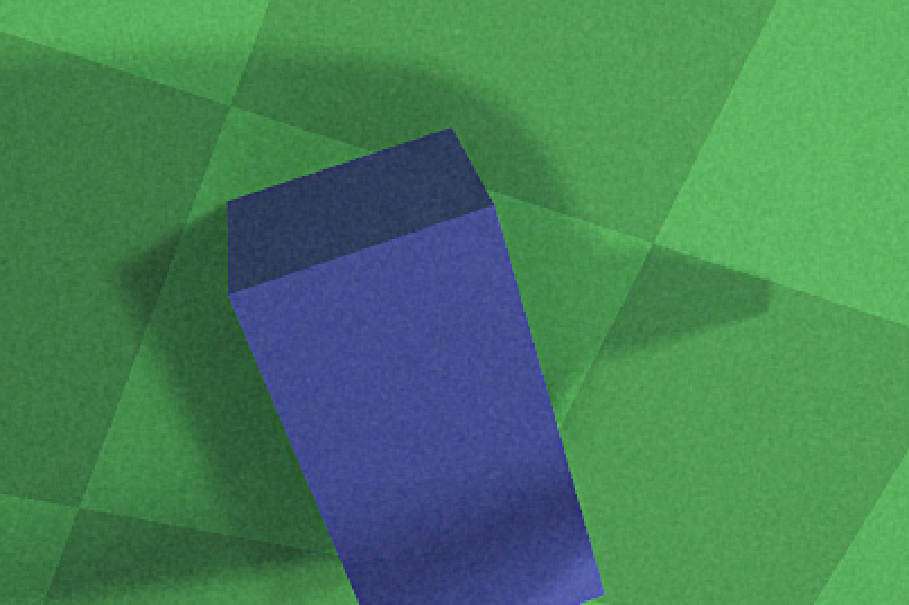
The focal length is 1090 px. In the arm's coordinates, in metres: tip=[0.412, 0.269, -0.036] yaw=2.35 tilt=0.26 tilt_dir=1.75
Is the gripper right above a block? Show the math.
Block: pixel (413, 396)
Where the gripper would land: (445, 392)
Error right in the image ≈ -0.004 m
Error up in the image ≈ 0.001 m
Image right, in the arm's axes = (cos(yaw), sin(yaw)) = (cos(2.35), sin(2.35)) = (-0.703, 0.711)
Image up, in the arm's axes = (-sin(yaw), cos(yaw)) = (-0.711, -0.703)
Move = error right × image right + error up × image up = -0.004 × (-0.703, 0.711) + 0.001 × (-0.711, -0.703) = (0.002, -0.004) m
Target = tip + move = (0.412, 0.269) + (0.002, -0.004) = (0.414, 0.265) m
Length of the move = √(0.002² + (-0.004)²) = 0.004 m
Lined up (within 0.02 m)? 0.004 < 0.02, so yes
